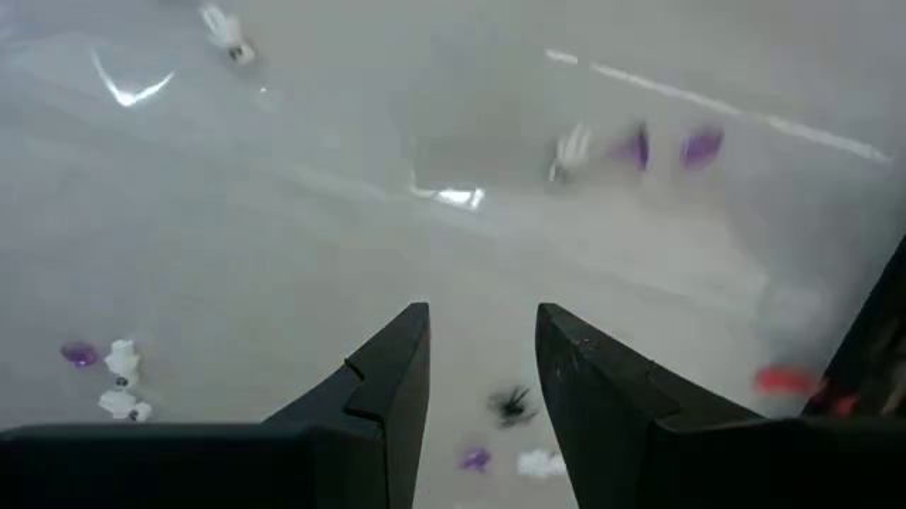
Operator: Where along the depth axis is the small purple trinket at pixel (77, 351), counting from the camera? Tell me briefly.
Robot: Estimated at 331 mm.
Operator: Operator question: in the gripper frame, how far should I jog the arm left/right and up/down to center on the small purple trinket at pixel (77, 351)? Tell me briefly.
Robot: It's 282 mm left and 128 mm down.
